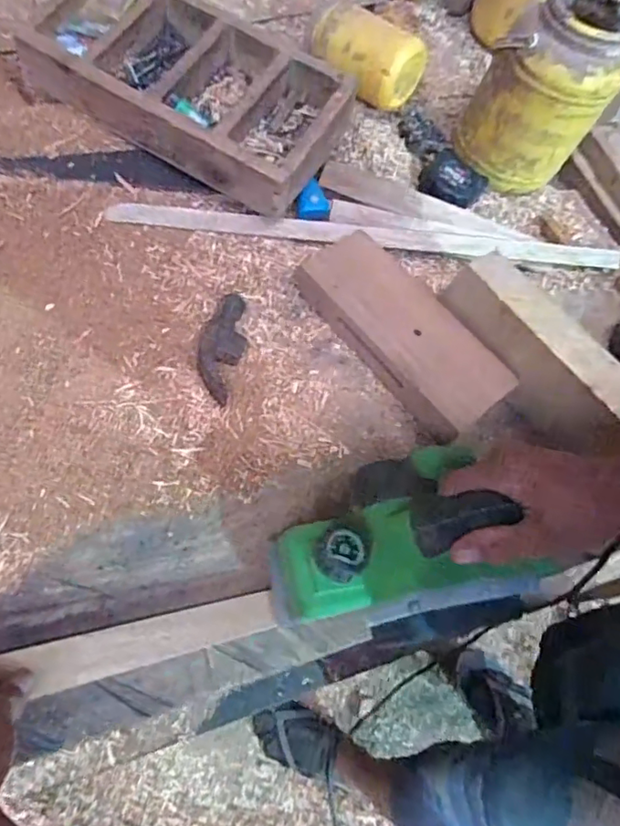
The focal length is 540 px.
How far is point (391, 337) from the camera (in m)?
0.592
